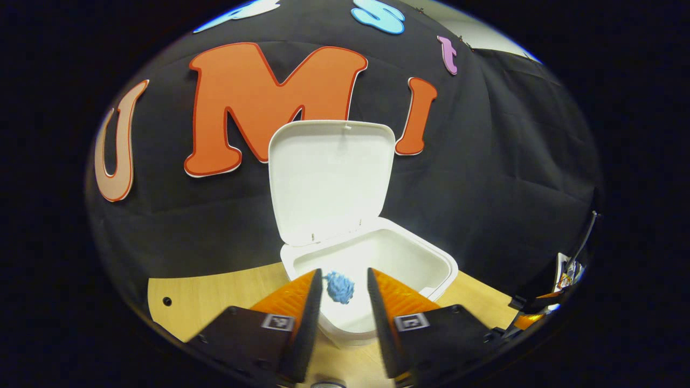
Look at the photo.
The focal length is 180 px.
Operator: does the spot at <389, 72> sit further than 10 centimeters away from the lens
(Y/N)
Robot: Y.
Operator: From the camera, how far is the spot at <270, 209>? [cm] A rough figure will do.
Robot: Around 38 centimeters.
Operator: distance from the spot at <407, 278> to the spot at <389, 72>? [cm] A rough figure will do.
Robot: Around 55 centimeters.
